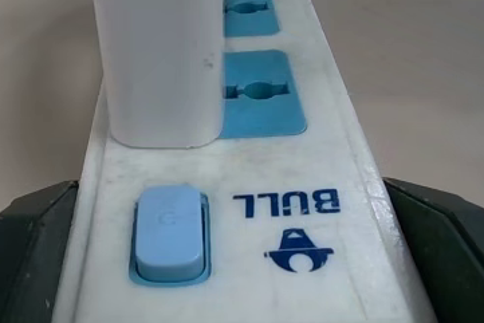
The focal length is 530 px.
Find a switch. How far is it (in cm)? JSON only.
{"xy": [169, 231], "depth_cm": 8.4}
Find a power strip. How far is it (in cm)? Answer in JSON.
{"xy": [310, 220], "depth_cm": 8.8}
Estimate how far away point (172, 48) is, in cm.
8.9
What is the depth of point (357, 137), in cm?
10.3
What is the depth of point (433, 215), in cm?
7.9
